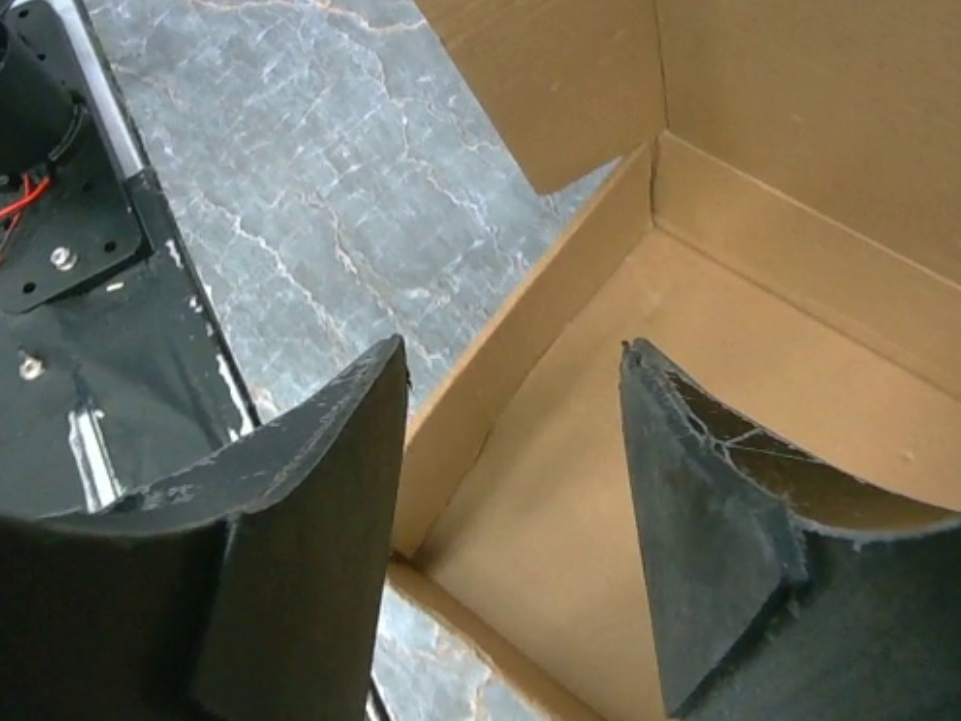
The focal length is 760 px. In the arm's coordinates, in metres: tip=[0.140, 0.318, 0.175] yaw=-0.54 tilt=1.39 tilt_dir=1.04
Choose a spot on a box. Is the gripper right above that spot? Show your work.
Box: pixel (841, 28)
Going straight down, the gripper lands at: (544, 516)
Error right in the image ≈ 0.078 m
Error up in the image ≈ 0.077 m
Image right, in the arm's axes = (cos(yaw), sin(yaw)) = (cos(-0.54), sin(-0.54)) = (0.858, -0.514)
Image up, in the arm's axes = (-sin(yaw), cos(yaw)) = (0.514, 0.858)
Move = error right * image right + error up * image up = 0.078 * (0.858, -0.514) + 0.077 * (0.514, 0.858) = (0.107, 0.026) m
New position = tip + move = (0.140, 0.318) + (0.107, 0.026) = (0.247, 0.344) m
Length of the move = sqrt(0.107^2 + 0.026^2) = 0.110 m
Lined up (within 0.02 m)? 0.110 >= 0.02, so no
